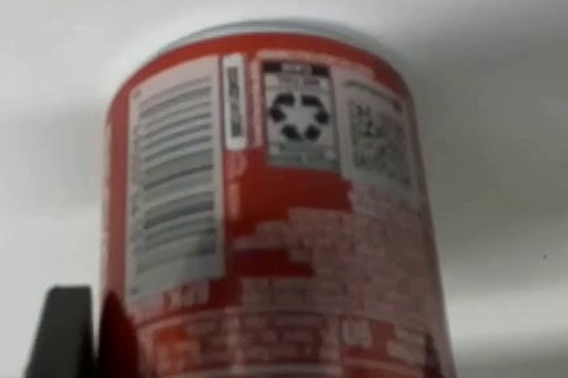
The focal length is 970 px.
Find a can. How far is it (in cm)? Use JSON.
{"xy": [278, 377], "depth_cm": 13.1}
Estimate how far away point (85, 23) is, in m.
0.16
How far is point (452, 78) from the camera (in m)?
0.17
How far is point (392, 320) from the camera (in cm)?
13.9
